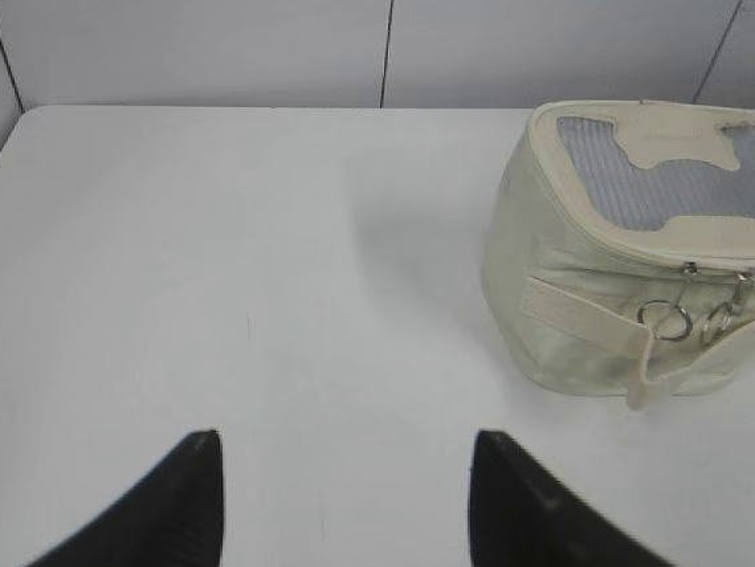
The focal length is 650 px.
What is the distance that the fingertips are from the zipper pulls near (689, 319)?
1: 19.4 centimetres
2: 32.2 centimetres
2
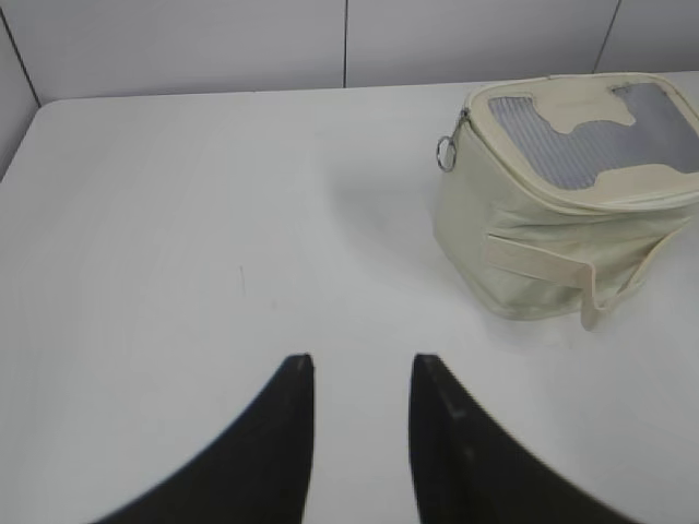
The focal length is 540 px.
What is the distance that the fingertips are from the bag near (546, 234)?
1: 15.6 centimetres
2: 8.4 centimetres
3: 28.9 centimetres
3
